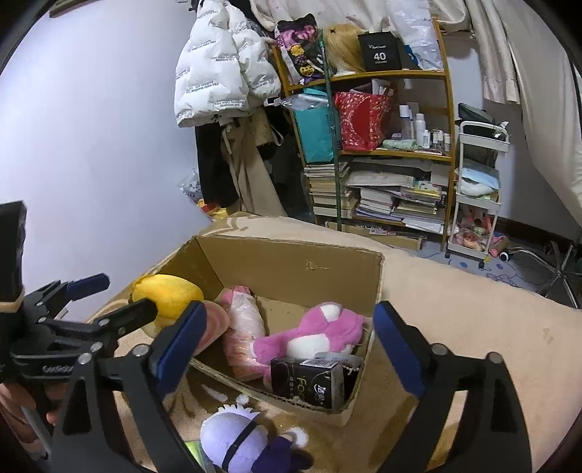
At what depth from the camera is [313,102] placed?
2.538ft

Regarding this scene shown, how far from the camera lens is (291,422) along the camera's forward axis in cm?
17.7

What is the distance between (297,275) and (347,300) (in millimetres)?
65

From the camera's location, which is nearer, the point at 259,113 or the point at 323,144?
the point at 323,144

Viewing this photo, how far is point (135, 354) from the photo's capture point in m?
0.063

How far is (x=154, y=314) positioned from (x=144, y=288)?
0.054m

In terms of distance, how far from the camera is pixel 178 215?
1193mm

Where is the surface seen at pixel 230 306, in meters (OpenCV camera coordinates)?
(-0.077, 0.084, 0.274)

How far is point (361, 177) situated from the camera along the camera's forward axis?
0.944 meters

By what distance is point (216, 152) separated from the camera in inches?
38.44

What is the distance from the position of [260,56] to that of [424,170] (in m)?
0.831

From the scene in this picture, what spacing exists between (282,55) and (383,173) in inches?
26.85

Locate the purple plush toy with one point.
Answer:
(236,440)

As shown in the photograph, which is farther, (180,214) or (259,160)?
(180,214)

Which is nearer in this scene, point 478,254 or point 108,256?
point 478,254

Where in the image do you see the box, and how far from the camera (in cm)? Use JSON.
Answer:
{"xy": [291, 262], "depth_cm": 24.9}

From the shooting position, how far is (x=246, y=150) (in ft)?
3.348

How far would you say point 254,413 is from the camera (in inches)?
6.80

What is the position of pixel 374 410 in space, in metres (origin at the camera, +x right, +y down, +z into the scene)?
(0.085, 0.170, 0.168)
